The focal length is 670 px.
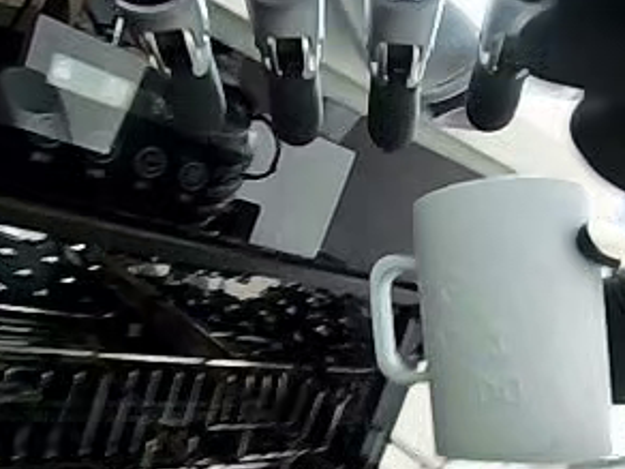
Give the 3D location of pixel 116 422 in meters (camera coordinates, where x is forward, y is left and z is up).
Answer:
(0.434, 0.123, -0.120)

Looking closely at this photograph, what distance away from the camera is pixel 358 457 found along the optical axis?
551 mm

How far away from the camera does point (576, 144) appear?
0.248 ft

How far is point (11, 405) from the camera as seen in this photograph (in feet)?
1.319

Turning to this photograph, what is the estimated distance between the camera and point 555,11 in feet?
0.218

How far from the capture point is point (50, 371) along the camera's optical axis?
0.409 metres

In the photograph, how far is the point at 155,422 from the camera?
0.449 metres

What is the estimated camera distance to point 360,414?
0.547m

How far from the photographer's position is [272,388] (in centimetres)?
49.6

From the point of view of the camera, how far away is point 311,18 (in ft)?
0.489

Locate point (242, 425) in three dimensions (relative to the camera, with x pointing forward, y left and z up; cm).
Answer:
(48.5, 5.1, -13.9)
